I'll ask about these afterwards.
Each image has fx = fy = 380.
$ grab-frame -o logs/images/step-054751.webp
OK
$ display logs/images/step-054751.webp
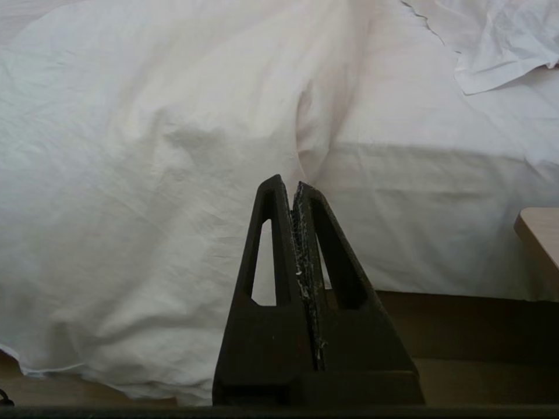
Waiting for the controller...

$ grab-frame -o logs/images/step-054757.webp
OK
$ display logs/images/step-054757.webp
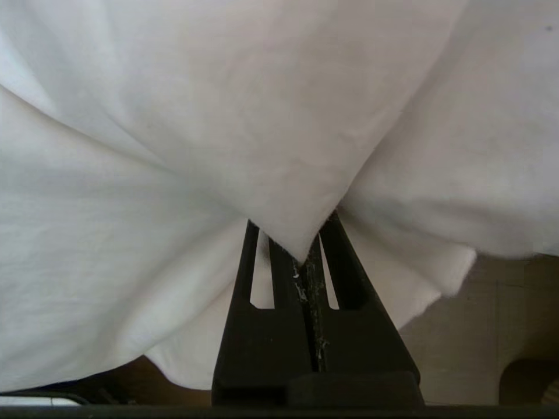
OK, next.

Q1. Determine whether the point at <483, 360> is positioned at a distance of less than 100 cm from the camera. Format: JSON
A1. {"answer": true}

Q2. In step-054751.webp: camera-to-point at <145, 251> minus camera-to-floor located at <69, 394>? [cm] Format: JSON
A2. {"answer_cm": -34.4}

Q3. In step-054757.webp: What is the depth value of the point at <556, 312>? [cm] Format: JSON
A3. {"answer_cm": 66.2}

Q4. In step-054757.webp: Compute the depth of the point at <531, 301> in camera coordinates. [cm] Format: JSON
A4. {"answer_cm": 66.2}

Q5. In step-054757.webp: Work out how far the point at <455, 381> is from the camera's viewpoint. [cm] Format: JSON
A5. {"answer_cm": 66.0}

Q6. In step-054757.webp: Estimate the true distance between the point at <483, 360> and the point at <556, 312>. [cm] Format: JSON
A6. {"answer_cm": 15.1}

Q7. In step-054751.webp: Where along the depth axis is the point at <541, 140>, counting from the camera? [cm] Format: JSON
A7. {"answer_cm": 42.7}

